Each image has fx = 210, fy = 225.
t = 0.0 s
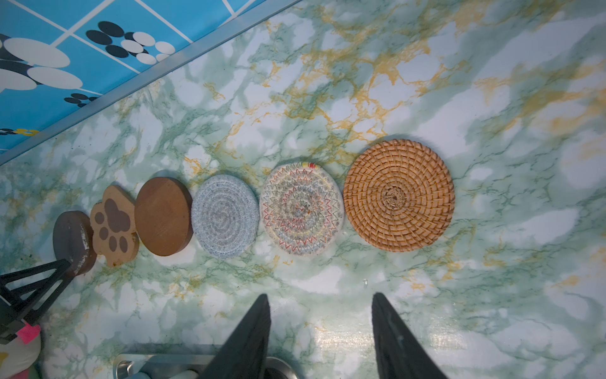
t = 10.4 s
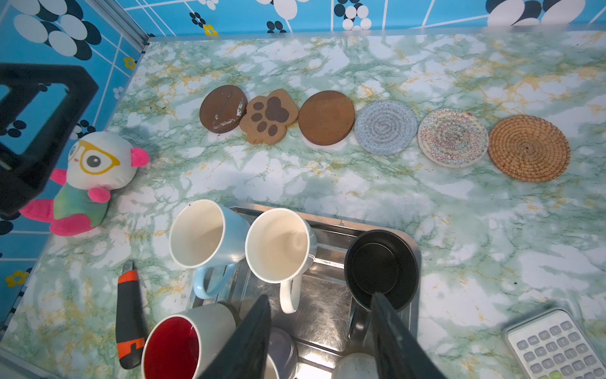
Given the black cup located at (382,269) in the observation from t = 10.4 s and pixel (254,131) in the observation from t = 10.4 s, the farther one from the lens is pixel (254,131) in the observation from t = 10.4 s.
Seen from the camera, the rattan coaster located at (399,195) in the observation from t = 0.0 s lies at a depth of 21.1 centimetres.
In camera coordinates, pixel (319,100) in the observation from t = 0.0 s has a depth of 23.9 centimetres.
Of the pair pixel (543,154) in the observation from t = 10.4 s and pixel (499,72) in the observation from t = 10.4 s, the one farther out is pixel (499,72) in the observation from t = 10.4 s.
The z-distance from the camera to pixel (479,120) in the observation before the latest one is 19.6 centimetres.
